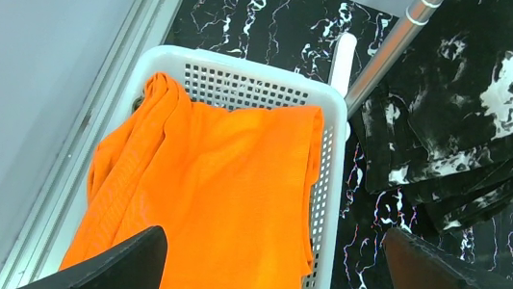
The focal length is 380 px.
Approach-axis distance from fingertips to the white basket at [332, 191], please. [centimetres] 19.6
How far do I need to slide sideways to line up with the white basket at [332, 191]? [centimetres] right 5.8
